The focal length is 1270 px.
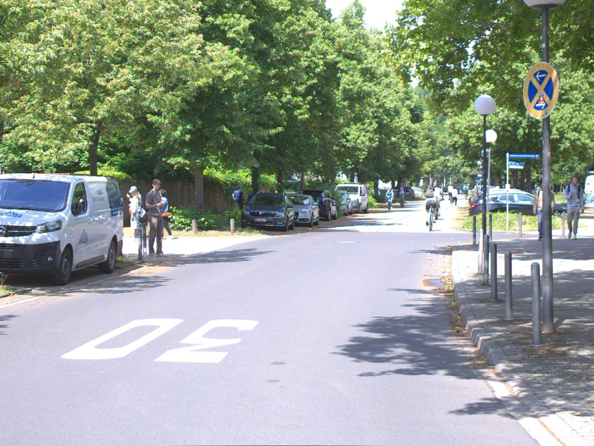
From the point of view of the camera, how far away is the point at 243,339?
13.1m

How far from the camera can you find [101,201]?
23.3 metres

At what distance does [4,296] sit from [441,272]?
30.8ft

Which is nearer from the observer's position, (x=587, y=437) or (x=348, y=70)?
(x=587, y=437)

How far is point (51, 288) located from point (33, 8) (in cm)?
442

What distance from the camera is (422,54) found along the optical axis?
94.1 feet

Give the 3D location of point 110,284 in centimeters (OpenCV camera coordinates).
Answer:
(-316, 104, 2151)

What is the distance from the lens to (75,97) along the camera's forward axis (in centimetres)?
2469

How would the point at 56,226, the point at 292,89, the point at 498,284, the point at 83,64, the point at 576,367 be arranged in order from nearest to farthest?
the point at 576,367 < the point at 498,284 < the point at 56,226 < the point at 83,64 < the point at 292,89

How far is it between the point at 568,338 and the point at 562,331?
650 millimetres

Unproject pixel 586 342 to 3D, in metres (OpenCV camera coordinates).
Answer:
(2.80, 1.15, 12.34)

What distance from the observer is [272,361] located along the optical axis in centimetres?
1156

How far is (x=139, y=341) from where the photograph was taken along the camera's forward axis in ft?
42.1

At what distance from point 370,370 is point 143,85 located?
48.4 ft

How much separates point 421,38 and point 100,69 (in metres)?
7.83

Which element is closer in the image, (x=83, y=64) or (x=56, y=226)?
(x=56, y=226)

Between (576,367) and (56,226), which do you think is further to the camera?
(56,226)

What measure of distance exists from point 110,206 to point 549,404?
51.5 feet

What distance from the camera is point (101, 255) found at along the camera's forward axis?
23.4 m

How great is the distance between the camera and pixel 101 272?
24297 millimetres

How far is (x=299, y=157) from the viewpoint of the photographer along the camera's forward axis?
2119 inches

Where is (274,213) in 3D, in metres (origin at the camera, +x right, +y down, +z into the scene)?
(-0.87, -0.38, 48.41)

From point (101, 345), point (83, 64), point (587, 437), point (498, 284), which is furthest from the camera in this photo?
point (83, 64)
